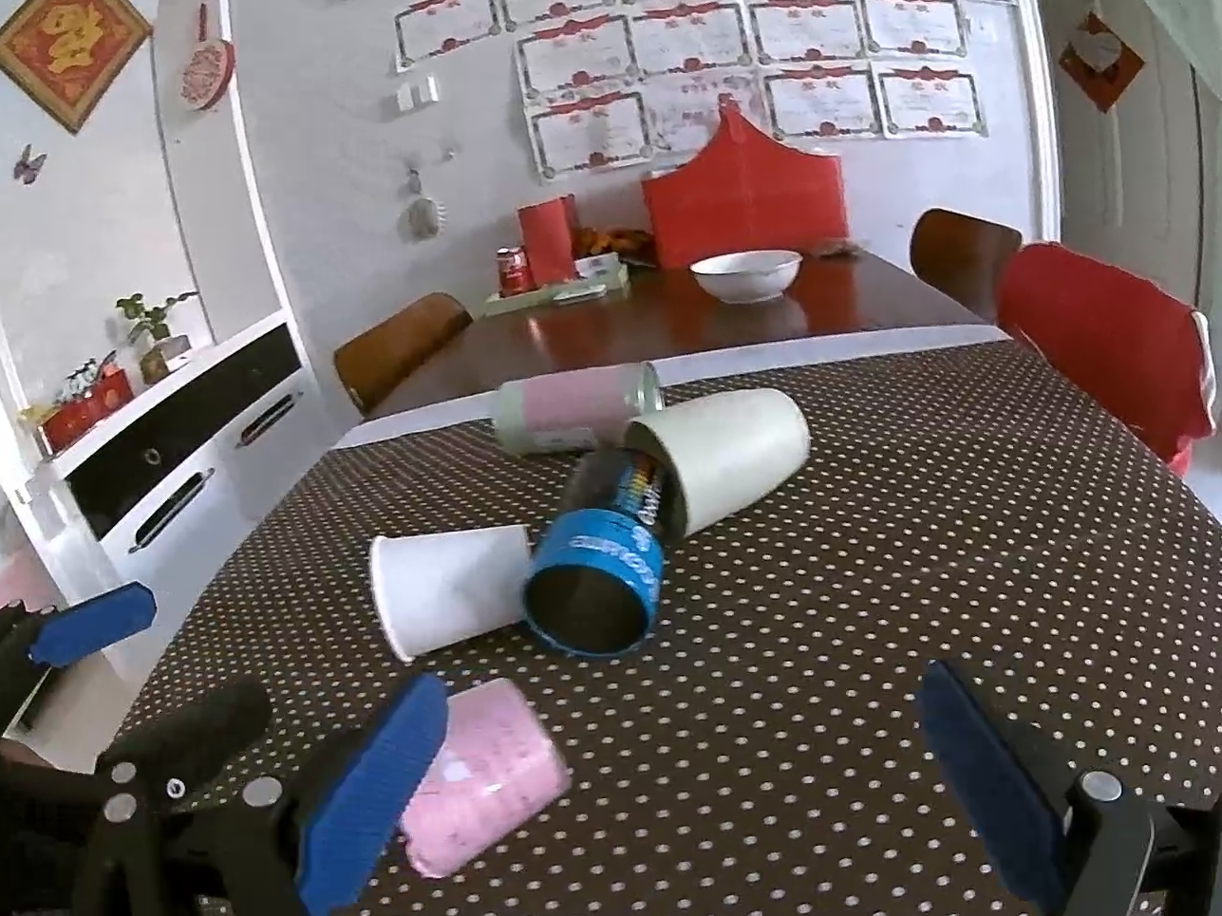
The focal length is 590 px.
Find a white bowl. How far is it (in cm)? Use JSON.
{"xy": [743, 274], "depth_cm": 79.8}
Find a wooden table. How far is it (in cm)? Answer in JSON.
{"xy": [679, 325], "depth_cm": 79.0}
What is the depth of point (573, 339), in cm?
83.1
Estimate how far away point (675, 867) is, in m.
0.194
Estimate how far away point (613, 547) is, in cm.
27.8
